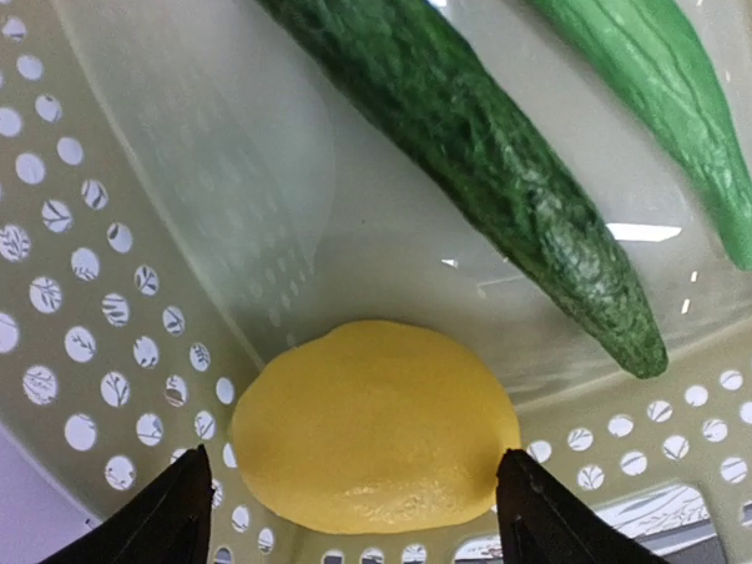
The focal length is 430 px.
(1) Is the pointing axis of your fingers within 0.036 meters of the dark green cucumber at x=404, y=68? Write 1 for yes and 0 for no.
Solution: 0
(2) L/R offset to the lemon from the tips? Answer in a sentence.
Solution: It's 0.005 meters right.
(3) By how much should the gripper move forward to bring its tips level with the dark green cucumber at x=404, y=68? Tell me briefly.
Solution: Something like 0.023 meters.
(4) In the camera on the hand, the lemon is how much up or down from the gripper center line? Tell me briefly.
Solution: Target offset 0.011 meters up.
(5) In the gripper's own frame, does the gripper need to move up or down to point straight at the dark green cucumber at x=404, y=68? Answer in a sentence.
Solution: It's up in the gripper's frame.
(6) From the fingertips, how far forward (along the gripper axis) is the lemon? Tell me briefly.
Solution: Approx. 0.006 meters.
